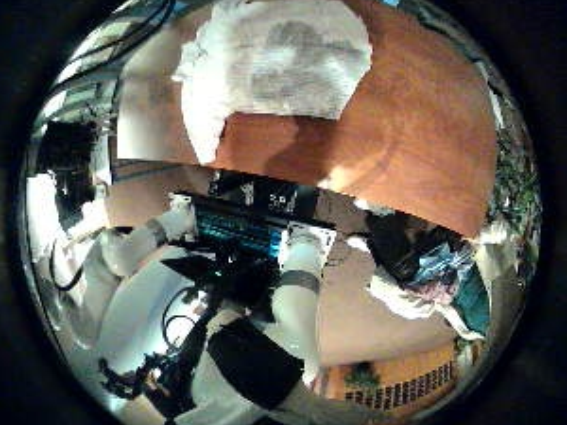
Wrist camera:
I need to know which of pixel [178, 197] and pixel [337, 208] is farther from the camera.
pixel [337, 208]
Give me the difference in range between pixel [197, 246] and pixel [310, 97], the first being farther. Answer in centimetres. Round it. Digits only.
30
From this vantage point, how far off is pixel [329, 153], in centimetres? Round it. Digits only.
25
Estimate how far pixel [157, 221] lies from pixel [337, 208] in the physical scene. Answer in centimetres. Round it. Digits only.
104
